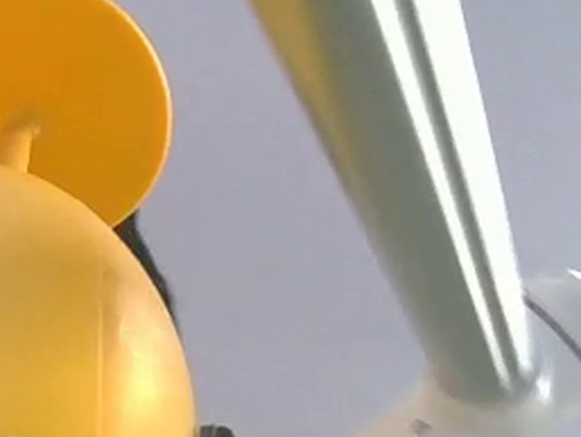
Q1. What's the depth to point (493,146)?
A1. 0.949m

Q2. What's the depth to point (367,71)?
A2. 0.107m

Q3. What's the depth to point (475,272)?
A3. 0.151m

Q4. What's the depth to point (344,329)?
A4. 0.948m

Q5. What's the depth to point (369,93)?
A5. 0.110m

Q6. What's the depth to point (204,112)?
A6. 0.921m

